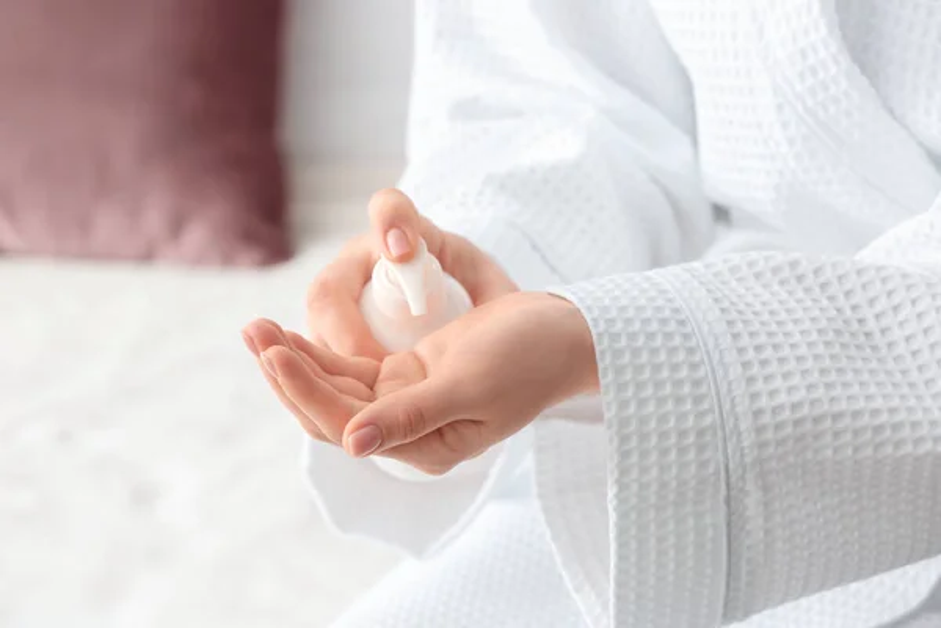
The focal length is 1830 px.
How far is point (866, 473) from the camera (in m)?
0.905
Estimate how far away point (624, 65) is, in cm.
121.4
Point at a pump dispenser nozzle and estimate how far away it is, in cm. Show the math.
Position in the image: (413, 280)
Opposite edges: (416, 314), (419, 239)
Span in pixels = √((419 - 416)² + (314 - 239)²) = 75 px
Real span ≈ 3.8 cm
Depth = focal length · real span / span in pixels = 1830 · 3.8 / 75 = 92.7 cm
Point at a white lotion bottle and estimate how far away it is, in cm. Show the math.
Position in the image: (413, 319)
Opposite edges: (419, 240), (419, 479)
Span in pixels = 479 - 240 = 239 px
Real span ≈ 12.2 cm
Depth = focal length · real span / span in pixels = 1830 · 12.2 / 239 = 93.4 cm
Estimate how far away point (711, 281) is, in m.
0.926
